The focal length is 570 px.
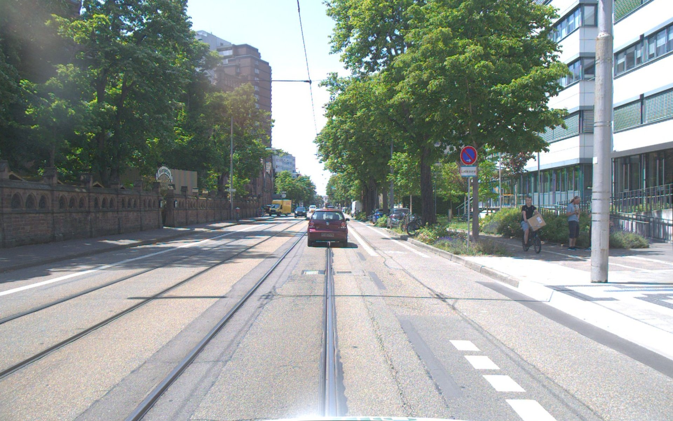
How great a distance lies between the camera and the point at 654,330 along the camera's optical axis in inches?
277

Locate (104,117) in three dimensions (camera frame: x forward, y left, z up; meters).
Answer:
(28.84, 12.09, 4.33)

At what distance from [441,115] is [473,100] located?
1.17 metres

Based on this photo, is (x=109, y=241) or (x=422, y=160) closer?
(x=109, y=241)

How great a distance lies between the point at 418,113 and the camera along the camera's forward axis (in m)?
22.4

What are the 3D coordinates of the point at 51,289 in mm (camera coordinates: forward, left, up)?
(10846, 5565, -1507)

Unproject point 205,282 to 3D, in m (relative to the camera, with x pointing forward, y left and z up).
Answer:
(11.57, 2.79, -1.47)

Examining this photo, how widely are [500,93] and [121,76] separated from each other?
28.8 meters

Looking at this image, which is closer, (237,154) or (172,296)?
(172,296)

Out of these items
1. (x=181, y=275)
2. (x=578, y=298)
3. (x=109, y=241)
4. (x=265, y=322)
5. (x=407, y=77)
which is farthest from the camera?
(x=109, y=241)

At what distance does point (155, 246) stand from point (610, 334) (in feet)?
64.5

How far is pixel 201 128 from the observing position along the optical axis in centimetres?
5466

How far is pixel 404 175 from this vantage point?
115 ft

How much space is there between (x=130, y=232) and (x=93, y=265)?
16.4 m

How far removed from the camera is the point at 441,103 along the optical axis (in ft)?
62.0

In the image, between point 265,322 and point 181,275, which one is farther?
point 181,275

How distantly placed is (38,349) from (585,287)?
8.69 meters

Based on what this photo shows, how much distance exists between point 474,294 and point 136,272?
7.98 metres

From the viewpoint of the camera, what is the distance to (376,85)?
3103 cm

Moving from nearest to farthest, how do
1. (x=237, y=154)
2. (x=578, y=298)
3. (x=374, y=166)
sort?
(x=578, y=298) < (x=374, y=166) < (x=237, y=154)

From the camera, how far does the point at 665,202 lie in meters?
24.9

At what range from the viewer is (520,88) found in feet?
60.6

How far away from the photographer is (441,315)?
8.21m
